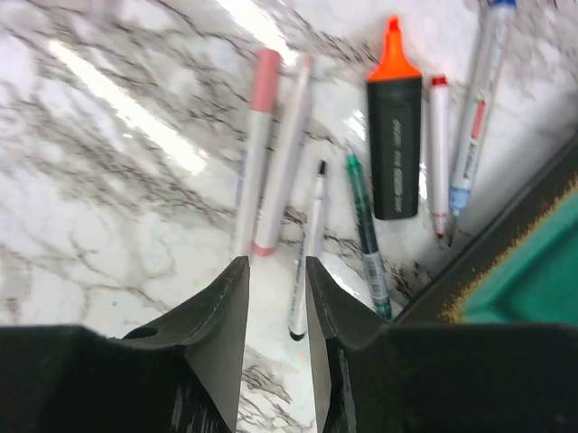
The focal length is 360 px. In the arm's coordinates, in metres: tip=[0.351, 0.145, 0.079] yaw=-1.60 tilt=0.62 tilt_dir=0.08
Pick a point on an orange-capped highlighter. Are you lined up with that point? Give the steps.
Orange-capped highlighter: pixel (394, 85)
Going straight down, the gripper lands at: (289, 224)
Gap right in the image ≈ 0.052 m
Gap up in the image ≈ 0.075 m
Image right, in the arm's axes = (cos(yaw), sin(yaw)) = (cos(-1.60), sin(-1.60)) = (-0.029, -1.000)
Image up, in the arm's axes = (-sin(yaw), cos(yaw)) = (1.000, -0.029)
Move = gap right · image right + gap up · image up = 0.052 · (-0.029, -1.000) + 0.075 · (1.000, -0.029) = (0.073, -0.054) m
Goal = tip + move = (0.351, 0.145) + (0.073, -0.054) = (0.424, 0.091) m
Distance to move = √(0.073² + (-0.054)²) = 0.091 m
Lined up (within 0.02 m)? 0.091 ≥ 0.02, so no
